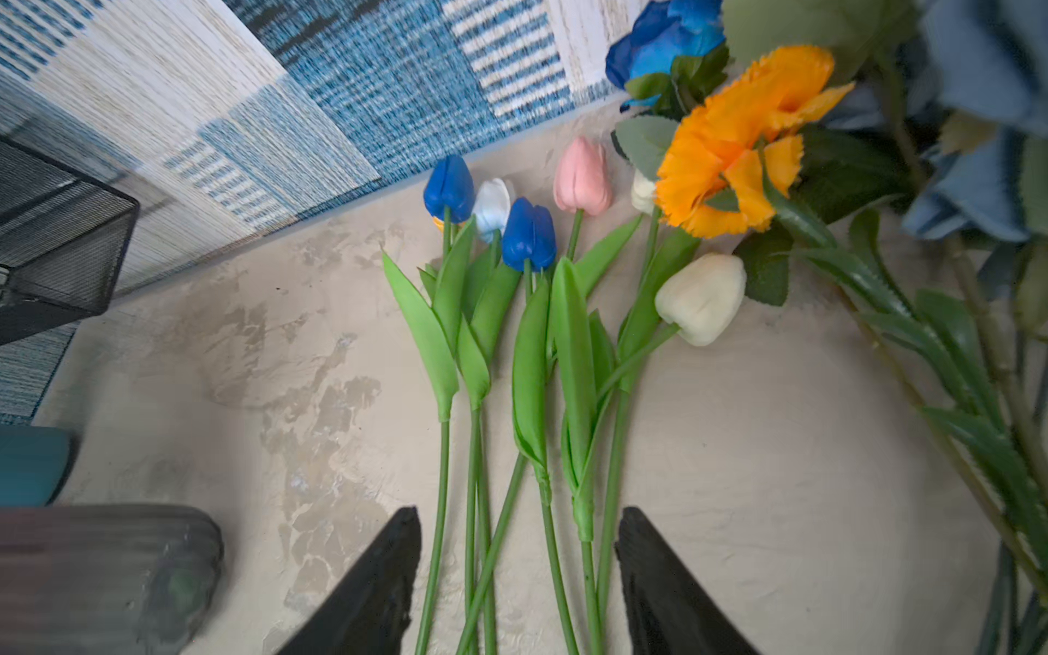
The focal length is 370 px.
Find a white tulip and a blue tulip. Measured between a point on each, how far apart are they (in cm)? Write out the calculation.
White tulip: at (700, 296), depth ~ 17.2 cm
Blue tulip: at (449, 187), depth ~ 23.9 cm
Offset in the image plane ~ 14.7 cm
Depth offset = 23.9 - 17.2 = 6.7 cm
Straight-line distance = sqrt(offset in the image plane**2 + depth offset**2) = sqrt(14.7**2 + 6.7**2) = 16.2 cm
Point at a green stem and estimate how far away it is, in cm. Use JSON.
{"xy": [445, 426], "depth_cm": 21.8}
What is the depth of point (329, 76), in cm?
30.7
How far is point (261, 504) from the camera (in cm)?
28.3
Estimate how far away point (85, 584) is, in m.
0.229
